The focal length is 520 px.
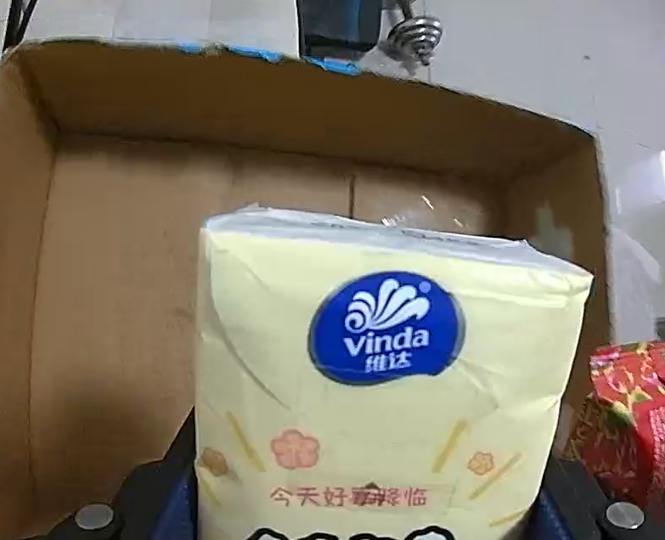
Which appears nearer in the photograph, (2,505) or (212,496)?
(212,496)

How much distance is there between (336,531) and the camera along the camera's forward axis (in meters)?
0.084

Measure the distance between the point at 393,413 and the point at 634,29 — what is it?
229.3 centimetres

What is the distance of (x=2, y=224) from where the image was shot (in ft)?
0.735

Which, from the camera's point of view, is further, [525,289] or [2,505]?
[2,505]

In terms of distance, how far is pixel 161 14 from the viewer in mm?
682

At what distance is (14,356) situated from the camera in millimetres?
245

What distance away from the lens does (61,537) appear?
6.7cm

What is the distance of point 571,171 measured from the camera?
1.045ft

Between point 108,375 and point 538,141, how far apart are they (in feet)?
0.992

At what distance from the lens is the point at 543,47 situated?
1493mm

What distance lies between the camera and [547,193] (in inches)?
13.49

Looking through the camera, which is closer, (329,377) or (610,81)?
(329,377)

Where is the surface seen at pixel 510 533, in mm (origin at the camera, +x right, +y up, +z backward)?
(33, -49, -84)

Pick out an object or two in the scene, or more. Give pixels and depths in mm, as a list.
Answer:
- yellow pack (380,435): 81 mm

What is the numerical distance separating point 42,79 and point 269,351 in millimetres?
240

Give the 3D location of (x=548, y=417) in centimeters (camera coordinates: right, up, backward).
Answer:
(3.7, -2.5, -8.1)
